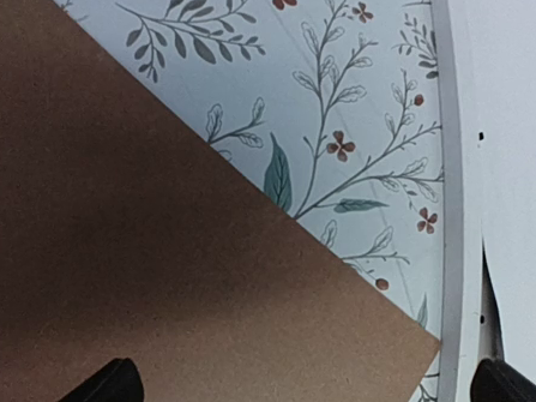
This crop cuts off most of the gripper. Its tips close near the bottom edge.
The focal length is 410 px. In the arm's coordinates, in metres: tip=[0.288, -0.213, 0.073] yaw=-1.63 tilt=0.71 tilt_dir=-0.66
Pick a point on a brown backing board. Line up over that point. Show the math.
Brown backing board: pixel (95, 237)
Where the gripper would land: (232, 327)
Offset right in the image ≈ -0.054 m
Offset up in the image ≈ 0.036 m
Image right, in the arm's axes = (cos(yaw), sin(yaw)) = (cos(-1.63), sin(-1.63)) = (-0.059, -0.998)
Image up, in the arm's axes = (-sin(yaw), cos(yaw)) = (0.998, -0.059)
Move = offset right · image right + offset up · image up = -0.054 · (-0.059, -0.998) + 0.036 · (0.998, -0.059) = (0.039, 0.052) m
Goal = tip + move = (0.288, -0.213) + (0.039, 0.052) = (0.327, -0.161) m
Length of the move = √(0.039² + 0.052²) = 0.065 m
Lined up to begin with (within 0.02 m)? 0.065 ≥ 0.02, so no
